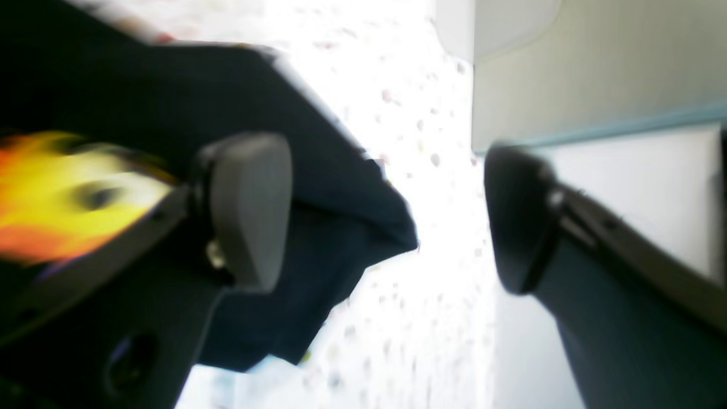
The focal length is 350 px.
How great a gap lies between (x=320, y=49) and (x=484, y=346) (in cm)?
35.5

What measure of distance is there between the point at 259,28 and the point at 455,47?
207mm

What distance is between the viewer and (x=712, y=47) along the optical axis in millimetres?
219

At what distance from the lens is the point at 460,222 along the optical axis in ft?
1.242

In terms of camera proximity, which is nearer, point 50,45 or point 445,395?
point 50,45

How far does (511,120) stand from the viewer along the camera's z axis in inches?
13.52

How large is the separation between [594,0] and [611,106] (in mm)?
90

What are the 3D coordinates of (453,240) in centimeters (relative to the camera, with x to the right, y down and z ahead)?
(9.7, 3.9, 37.5)

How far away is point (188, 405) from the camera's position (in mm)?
239

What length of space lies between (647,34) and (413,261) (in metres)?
0.264

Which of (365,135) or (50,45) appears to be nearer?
(50,45)

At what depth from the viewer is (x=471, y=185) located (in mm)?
385

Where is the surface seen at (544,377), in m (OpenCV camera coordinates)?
(0.244, 0.232, 0.466)

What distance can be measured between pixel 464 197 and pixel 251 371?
259mm

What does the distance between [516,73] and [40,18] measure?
0.349m

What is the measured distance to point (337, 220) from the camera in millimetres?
261

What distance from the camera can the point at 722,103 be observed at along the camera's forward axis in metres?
0.216

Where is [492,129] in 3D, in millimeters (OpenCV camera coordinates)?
(136, -79, 362)

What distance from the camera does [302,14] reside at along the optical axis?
0.274 metres

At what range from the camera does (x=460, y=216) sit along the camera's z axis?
0.378 m

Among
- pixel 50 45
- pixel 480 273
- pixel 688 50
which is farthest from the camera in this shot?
pixel 480 273

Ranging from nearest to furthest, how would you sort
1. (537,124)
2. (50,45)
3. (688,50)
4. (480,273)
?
1. (50,45)
2. (688,50)
3. (537,124)
4. (480,273)

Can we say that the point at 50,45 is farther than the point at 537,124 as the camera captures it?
No
